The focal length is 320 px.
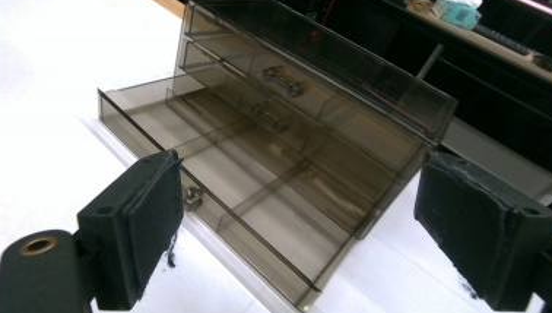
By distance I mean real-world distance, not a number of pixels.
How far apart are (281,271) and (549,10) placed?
162.7cm

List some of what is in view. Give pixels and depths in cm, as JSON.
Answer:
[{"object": "small knob", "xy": [192, 198], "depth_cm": 21.6}]

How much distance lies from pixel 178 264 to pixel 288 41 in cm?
27.0

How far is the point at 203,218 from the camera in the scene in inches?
8.89

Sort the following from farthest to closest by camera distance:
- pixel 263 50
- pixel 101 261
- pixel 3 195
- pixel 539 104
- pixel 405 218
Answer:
1. pixel 539 104
2. pixel 405 218
3. pixel 263 50
4. pixel 3 195
5. pixel 101 261

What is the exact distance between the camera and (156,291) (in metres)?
0.181

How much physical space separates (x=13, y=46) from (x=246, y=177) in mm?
265

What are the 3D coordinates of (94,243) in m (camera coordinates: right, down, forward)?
(-0.037, 0.018, 0.064)

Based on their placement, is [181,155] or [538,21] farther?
[538,21]

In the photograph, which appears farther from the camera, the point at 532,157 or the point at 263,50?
the point at 532,157

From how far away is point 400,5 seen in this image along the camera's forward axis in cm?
110.7

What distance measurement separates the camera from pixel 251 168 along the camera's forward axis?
28.5 cm

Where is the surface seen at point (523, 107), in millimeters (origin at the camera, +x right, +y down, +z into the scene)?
(1035, -205, 1326)

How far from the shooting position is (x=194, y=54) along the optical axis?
0.292 meters

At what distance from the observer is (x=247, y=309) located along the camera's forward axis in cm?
19.0

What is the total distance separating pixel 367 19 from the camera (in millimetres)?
1411

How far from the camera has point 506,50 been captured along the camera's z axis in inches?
42.11

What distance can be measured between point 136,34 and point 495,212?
44.6 cm
